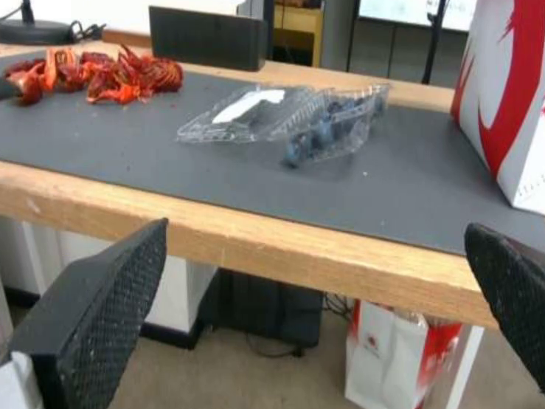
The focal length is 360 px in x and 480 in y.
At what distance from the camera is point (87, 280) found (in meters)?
0.084

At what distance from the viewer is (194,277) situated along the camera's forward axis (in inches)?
48.56

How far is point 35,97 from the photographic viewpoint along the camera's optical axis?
441 millimetres

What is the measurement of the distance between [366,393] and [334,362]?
0.164m

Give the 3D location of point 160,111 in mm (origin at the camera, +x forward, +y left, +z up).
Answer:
(466, 143, 89)

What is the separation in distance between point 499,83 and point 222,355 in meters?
1.081

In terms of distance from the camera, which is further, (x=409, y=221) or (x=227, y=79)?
(x=227, y=79)

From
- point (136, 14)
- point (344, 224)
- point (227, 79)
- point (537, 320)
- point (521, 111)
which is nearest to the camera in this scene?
point (537, 320)

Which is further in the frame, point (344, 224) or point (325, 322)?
point (325, 322)

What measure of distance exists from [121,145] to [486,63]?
15.96 inches

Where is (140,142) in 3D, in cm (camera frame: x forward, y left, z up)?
(37.4, 13.5, 4.7)

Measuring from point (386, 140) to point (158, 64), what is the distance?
341 mm

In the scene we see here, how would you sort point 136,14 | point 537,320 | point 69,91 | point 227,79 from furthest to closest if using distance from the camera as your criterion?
point 136,14 → point 227,79 → point 69,91 → point 537,320

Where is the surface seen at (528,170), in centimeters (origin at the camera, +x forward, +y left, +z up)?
(31.2, -23.0, 2.3)

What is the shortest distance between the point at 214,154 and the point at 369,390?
3.062 feet

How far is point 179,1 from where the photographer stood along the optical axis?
0.738 m

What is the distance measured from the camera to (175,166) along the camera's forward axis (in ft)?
1.102

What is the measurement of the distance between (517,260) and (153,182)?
10.76 inches

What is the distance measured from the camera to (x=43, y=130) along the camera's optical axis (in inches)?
14.90

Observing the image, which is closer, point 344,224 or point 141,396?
point 344,224

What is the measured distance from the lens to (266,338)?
4.258 ft

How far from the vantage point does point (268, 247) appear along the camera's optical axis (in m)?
0.251

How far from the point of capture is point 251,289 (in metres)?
1.388
